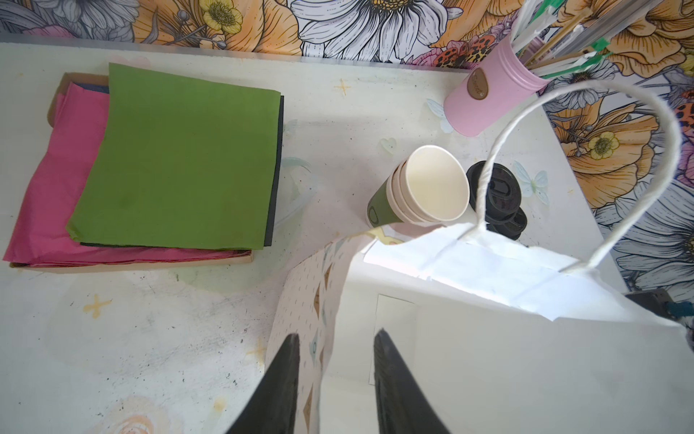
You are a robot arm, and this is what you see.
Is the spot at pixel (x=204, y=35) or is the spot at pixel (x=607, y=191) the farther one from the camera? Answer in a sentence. The spot at pixel (x=607, y=191) is the more distant one.
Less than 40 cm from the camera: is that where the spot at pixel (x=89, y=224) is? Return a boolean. True
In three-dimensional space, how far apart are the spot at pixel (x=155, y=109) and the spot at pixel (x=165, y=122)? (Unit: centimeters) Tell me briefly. Approximately 1.9 cm.
